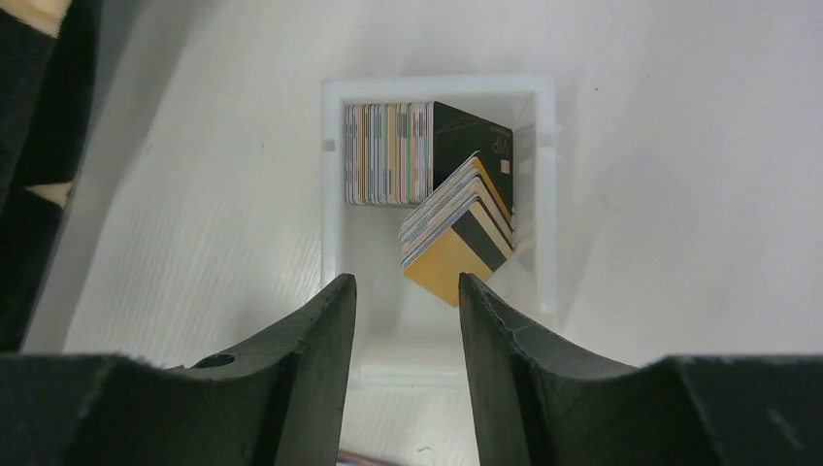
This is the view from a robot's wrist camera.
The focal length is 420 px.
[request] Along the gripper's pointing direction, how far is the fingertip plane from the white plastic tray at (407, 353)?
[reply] 0.030 meters
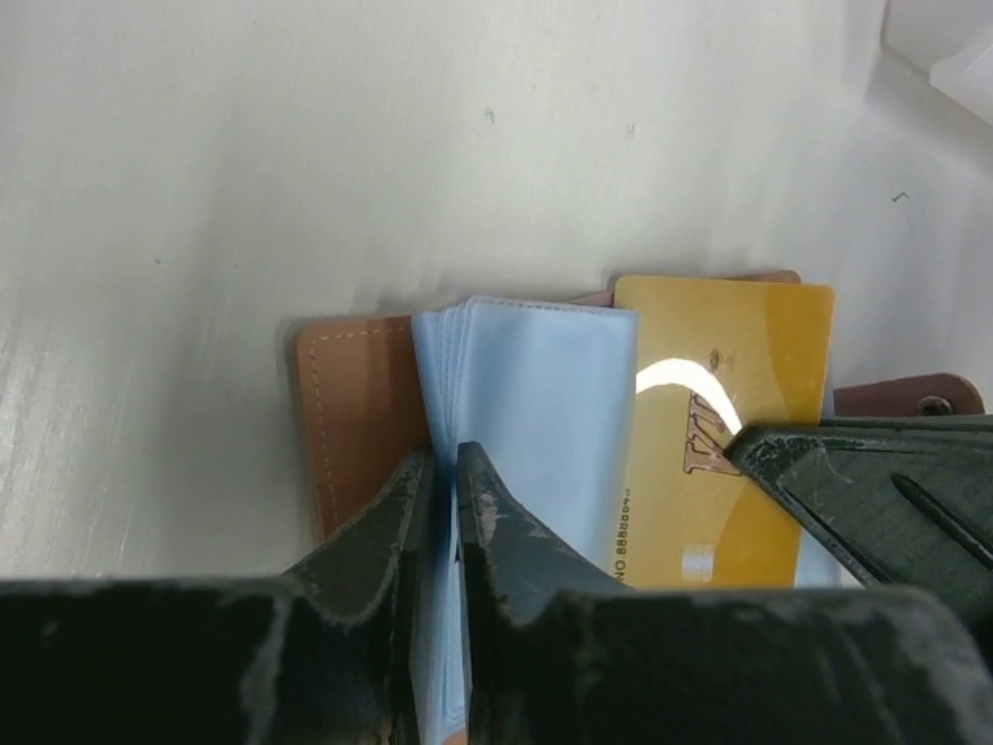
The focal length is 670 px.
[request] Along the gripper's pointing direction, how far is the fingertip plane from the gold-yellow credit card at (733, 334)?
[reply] 0.034 meters
